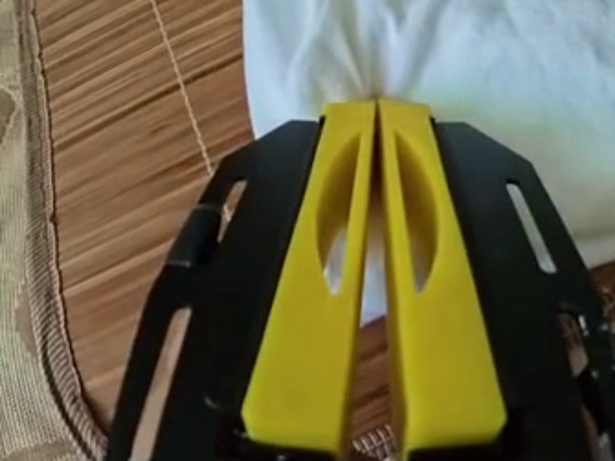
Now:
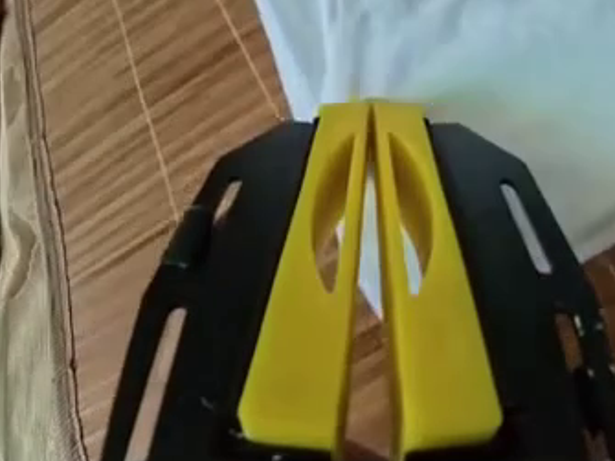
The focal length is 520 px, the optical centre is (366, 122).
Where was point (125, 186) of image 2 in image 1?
[123, 56]
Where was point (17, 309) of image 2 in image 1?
out of view
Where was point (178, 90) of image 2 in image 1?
out of view
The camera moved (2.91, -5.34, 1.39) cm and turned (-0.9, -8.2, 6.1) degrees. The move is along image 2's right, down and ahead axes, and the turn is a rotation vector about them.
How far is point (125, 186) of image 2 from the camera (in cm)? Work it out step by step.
Same point in image 1: (123, 56)
Lens distortion: too large to triangulate
Depth ≈ 22.5 cm
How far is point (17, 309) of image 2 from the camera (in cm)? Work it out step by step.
Same point in image 1: out of view, so can't triangulate
Depth ≈ 20.4 cm
